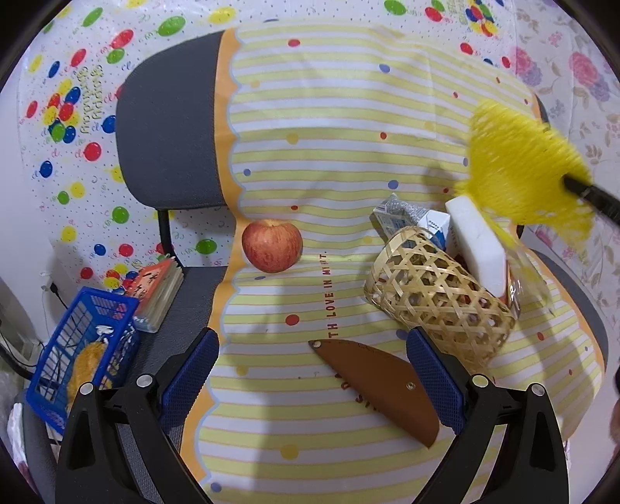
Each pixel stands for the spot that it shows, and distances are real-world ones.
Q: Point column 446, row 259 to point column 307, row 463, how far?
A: 0.211 m
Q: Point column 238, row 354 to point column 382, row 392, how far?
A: 0.144 m
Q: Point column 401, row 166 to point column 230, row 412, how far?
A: 0.333 m
